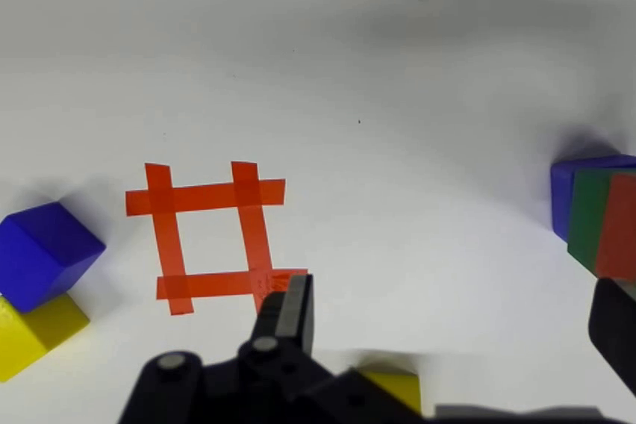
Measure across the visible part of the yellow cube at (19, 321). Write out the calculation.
Physical span ~ 4.8 cm
Opposite edges: (2, 296), (43, 355)
Apparent span = sqrt((43 - 2)**2 + (355 - 296)**2) = 72 px
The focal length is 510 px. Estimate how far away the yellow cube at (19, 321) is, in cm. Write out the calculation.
Depth = focal length * physical span / apparent span = 510 * 4.8 / 72 = 34.0 cm
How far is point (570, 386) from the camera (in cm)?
37.1
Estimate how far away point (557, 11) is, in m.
0.32
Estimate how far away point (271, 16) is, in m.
0.33
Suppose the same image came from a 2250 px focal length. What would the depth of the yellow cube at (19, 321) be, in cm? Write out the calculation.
Depth = focal length * physical span / apparent span = 2250 * 4.8 / 72 = 150.0 cm
